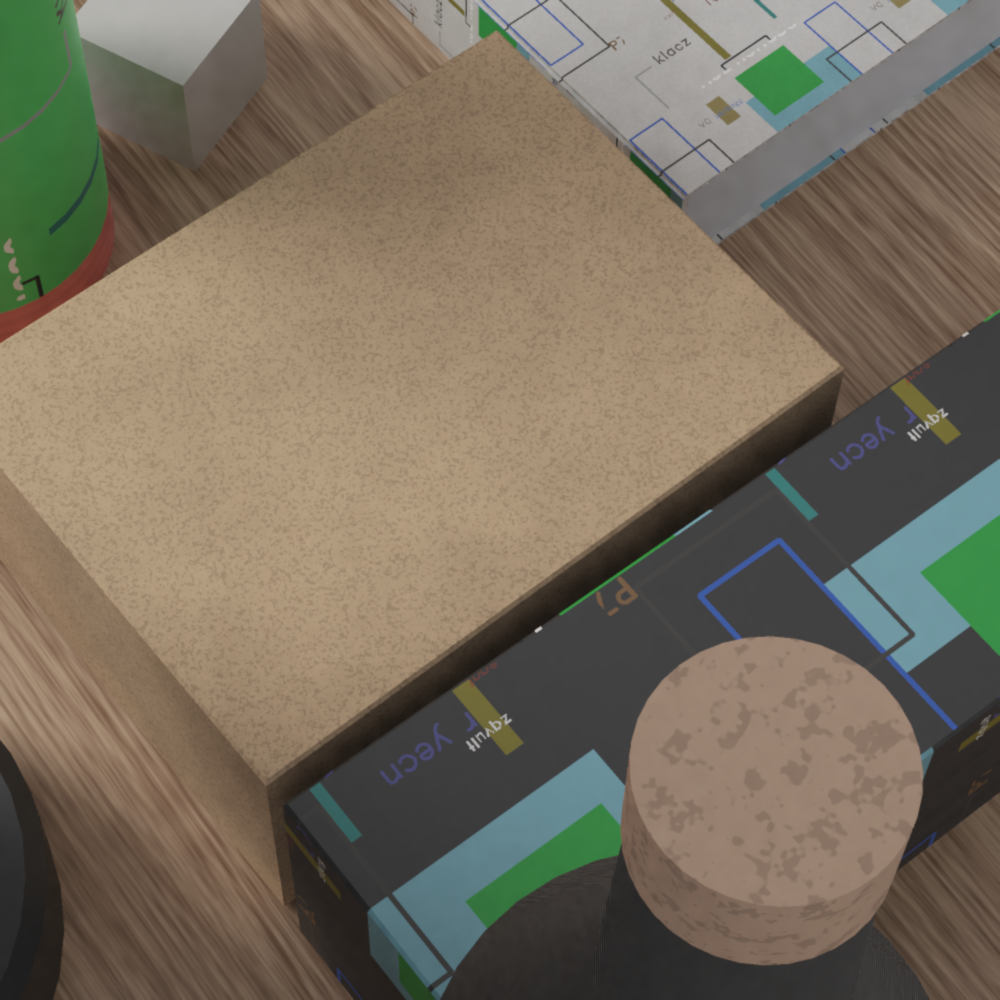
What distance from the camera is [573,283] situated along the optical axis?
1.917ft

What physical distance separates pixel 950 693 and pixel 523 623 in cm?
8.9

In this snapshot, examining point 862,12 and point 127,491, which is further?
point 862,12

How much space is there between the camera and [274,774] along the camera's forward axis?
1.727 feet

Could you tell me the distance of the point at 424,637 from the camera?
1.777ft

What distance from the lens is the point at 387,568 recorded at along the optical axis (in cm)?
54.9

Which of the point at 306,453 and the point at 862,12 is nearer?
the point at 306,453

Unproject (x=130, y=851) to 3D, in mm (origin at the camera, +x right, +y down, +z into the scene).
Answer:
(-81, 77, 589)

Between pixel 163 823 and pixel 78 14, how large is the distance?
0.672ft

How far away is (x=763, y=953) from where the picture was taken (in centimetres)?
27.8

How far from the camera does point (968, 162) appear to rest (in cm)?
68.5

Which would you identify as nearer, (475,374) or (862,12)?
(475,374)

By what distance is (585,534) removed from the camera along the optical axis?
554mm

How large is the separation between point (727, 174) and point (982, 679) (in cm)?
16.8

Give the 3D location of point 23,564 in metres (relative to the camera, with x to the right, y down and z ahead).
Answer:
(-0.107, 0.014, 0.603)

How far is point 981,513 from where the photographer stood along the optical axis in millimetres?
553

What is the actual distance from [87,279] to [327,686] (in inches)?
6.47

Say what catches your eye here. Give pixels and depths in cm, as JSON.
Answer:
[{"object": "cube", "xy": [172, 70], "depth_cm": 65.2}]
